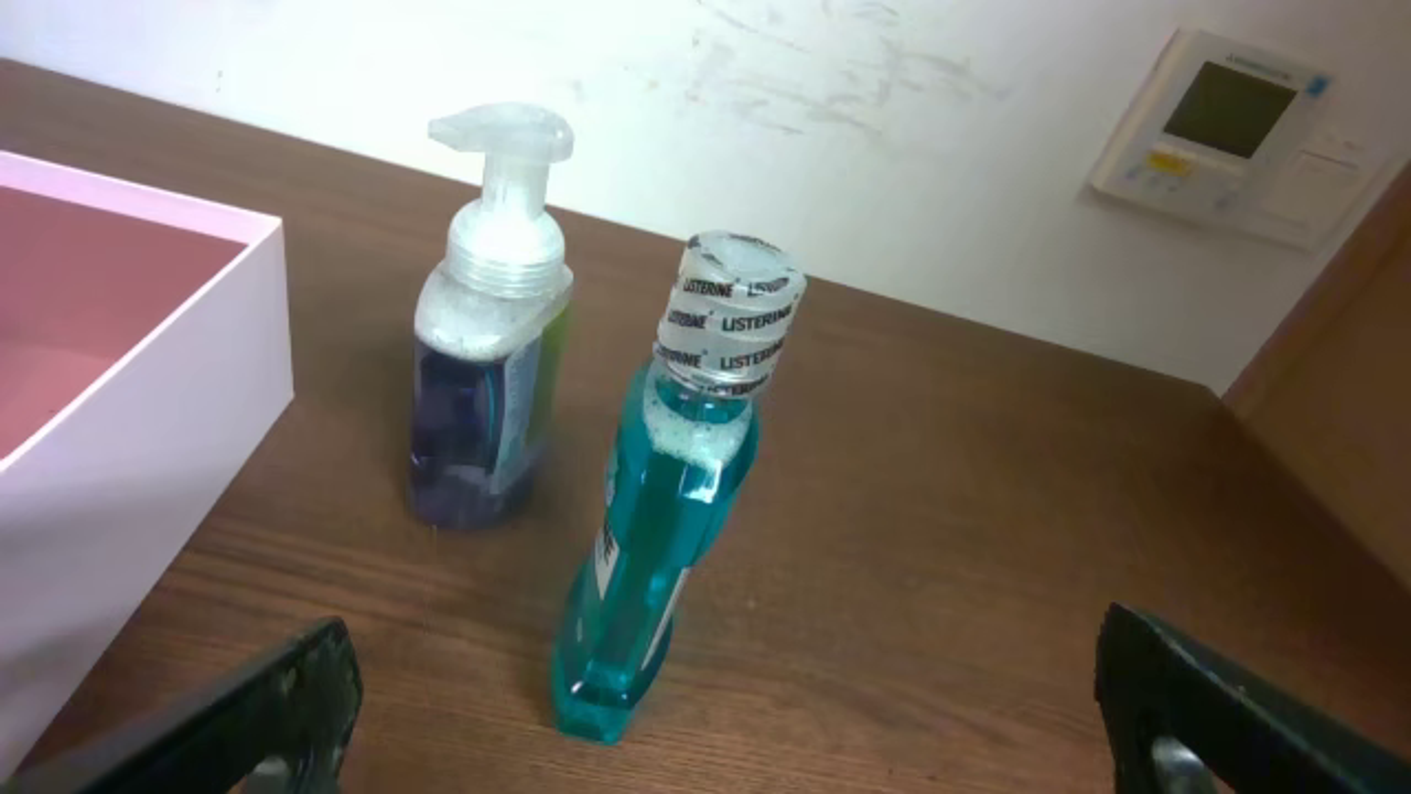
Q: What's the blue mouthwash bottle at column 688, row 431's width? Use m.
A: About 0.036 m across.
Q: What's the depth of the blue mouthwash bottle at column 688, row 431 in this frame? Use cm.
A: The camera is 18.5 cm from the blue mouthwash bottle at column 688, row 431.
